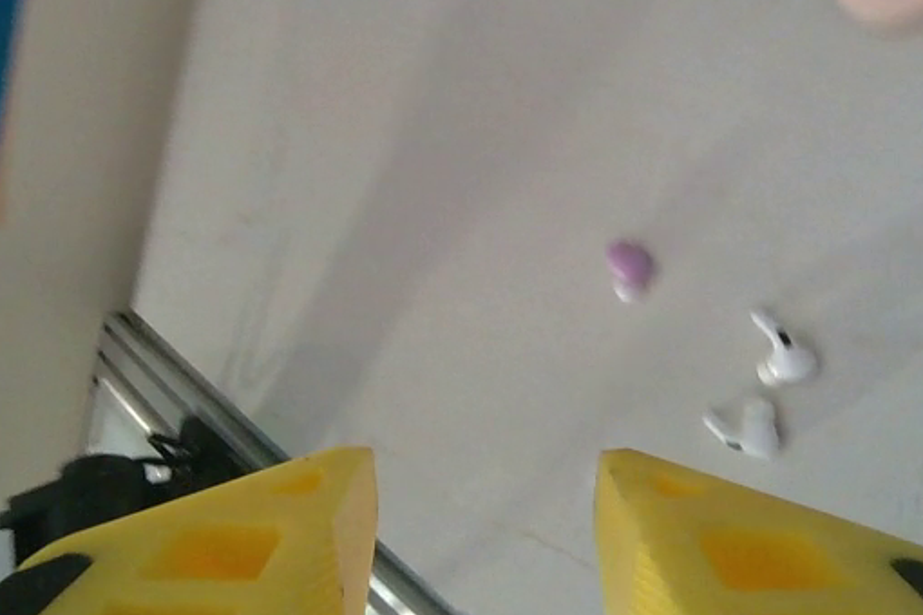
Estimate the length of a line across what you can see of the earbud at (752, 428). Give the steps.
Real span ≈ 2.3 cm
Edges: (721, 439), (774, 422)
Span in the image = sqrt((774 - 721)^2 + (439 - 422)^2) = 56 px
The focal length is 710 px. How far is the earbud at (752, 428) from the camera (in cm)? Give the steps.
Distance from the camera = focal length * real span / span in the image = 710 * 2.3 / 56 = 29.2 cm
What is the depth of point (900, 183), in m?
0.266
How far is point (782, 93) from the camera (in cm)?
29.9
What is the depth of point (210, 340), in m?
0.599
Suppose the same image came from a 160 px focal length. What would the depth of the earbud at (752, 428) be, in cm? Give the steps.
Distance from the camera = focal length * real span / span in the image = 160 * 2.3 / 56 = 6.6 cm
